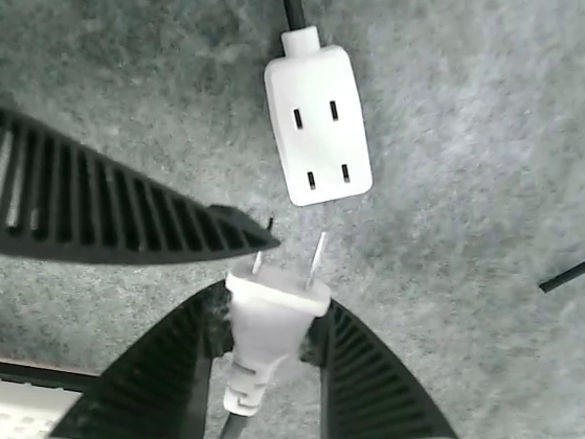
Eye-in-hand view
In this picture, how far from the camera is the two-prong plug seen at column 273, row 306? In mm, please. Leave out the unit.
116
Which of pixel column 296, row 147 and pixel column 115, row 312 is at the greater distance from the camera?
pixel column 115, row 312
What depth does the camera see pixel column 315, row 415 at? In mm, please. Leave out the unit.
239
Check: pixel column 474, row 339 nearer than 440 millimeters to camera? True or false?
True
The two-prong plug seen at column 273, row 306 and pixel column 315, row 415: distance? In mm, please. Leave out the unit.
146
between pixel column 325, row 36 and pixel column 215, row 403 which is further from camera
pixel column 215, row 403
depth from camera for pixel column 13, row 67
In mm, please. Leave out the unit.
168
